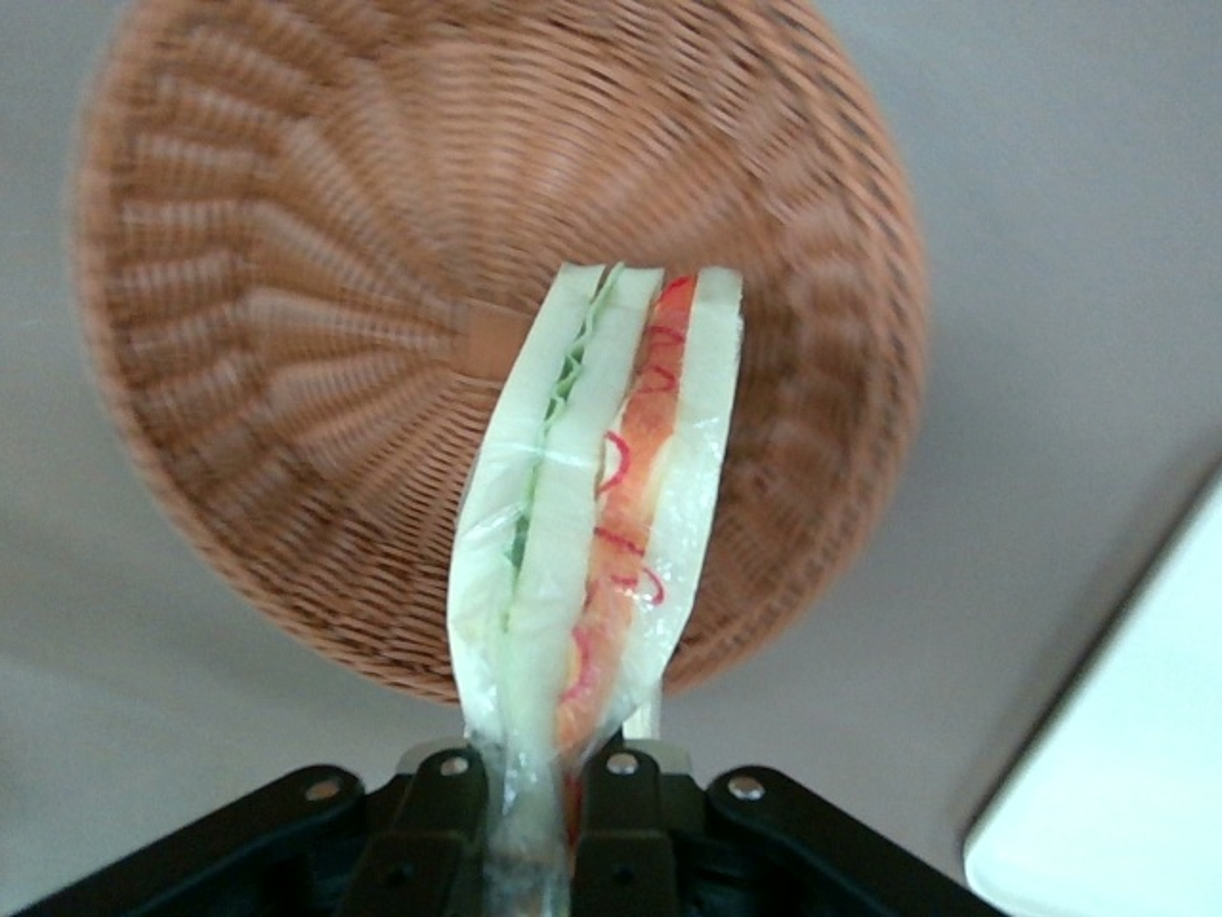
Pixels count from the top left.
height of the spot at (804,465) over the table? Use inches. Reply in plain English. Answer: It's 1.5 inches up.
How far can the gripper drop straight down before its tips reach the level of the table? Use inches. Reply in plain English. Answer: I'd estimate 6.5 inches.
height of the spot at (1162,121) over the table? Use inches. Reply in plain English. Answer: It's 0.0 inches up.
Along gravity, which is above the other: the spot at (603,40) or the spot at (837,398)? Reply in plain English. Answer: It's the spot at (837,398).
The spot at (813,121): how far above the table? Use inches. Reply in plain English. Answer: It's 2.2 inches up.
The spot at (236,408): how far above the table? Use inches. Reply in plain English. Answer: It's 0.9 inches up.
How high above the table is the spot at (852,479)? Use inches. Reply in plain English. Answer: Its height is 2.3 inches.
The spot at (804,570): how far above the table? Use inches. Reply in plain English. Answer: Its height is 2.2 inches.
